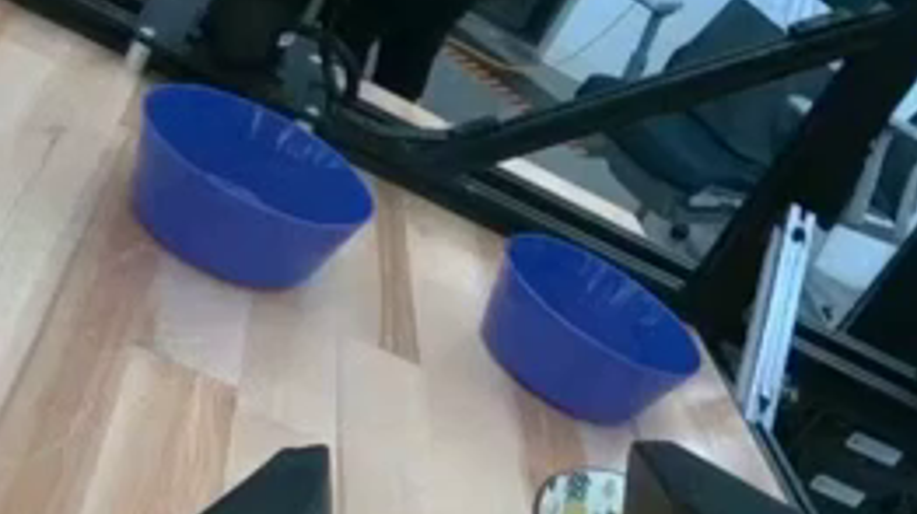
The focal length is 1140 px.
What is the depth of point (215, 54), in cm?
69.1
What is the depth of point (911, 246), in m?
2.98
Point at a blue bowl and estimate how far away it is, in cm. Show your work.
Position in the image: (225, 194)
Opposite edges: (140, 140), (343, 242)
Span in the image = √((343 - 140)² + (242 - 140)²) = 227 px
Real span ≈ 10.1 cm
Depth = focal length × real span / span in the image = 1140 × 10.1 / 227 = 50.7 cm
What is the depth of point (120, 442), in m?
0.39
